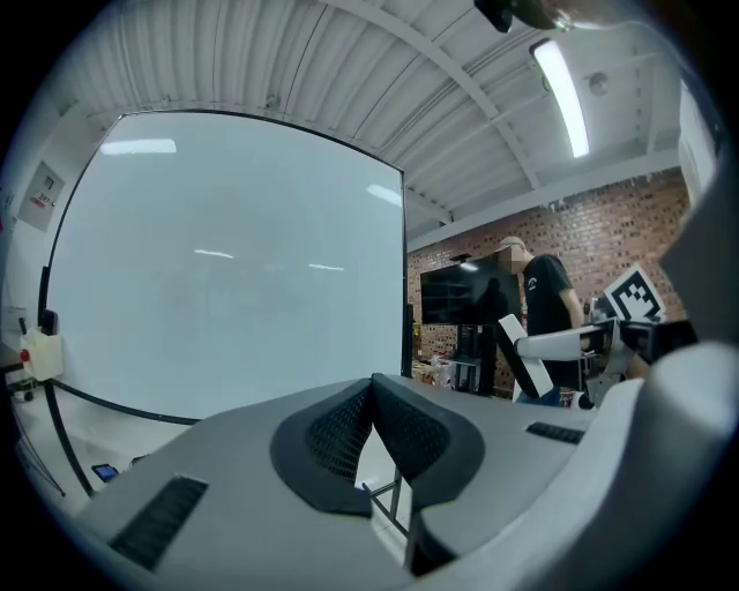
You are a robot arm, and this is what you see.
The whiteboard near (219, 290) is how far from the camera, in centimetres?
28.7 centimeters
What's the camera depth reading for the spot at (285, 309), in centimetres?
36.2 centimeters
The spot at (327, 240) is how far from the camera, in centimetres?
42.1 centimeters
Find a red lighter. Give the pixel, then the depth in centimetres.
Not found
